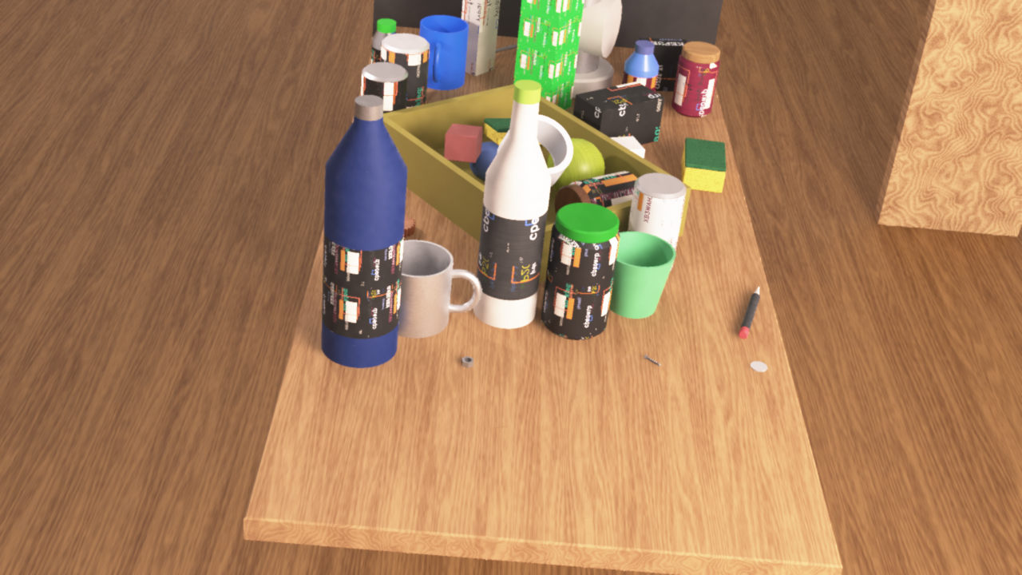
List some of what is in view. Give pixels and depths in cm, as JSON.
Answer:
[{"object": "jar", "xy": [696, 79], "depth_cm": 221.1}, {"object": "bottle", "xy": [514, 219], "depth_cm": 159.7}]

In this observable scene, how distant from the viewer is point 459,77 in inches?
88.87

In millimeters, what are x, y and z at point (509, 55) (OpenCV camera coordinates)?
(-2, -401, 2404)

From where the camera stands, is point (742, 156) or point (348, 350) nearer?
point (348, 350)

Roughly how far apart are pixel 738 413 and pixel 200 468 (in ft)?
4.157

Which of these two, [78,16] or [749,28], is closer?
[78,16]

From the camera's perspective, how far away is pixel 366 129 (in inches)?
57.23

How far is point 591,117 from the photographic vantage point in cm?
208.6

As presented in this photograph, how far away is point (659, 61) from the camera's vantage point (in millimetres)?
2303

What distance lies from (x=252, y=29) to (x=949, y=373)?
237.8 centimetres

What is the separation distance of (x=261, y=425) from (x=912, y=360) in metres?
1.412

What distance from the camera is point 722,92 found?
4.211 metres

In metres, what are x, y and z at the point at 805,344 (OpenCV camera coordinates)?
(0.647, 0.125, 3.055)

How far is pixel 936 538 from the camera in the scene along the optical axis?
100.01 inches

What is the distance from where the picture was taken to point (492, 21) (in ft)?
7.503

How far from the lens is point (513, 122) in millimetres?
1565

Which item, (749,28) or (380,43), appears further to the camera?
(749,28)

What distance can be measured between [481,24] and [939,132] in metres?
1.600
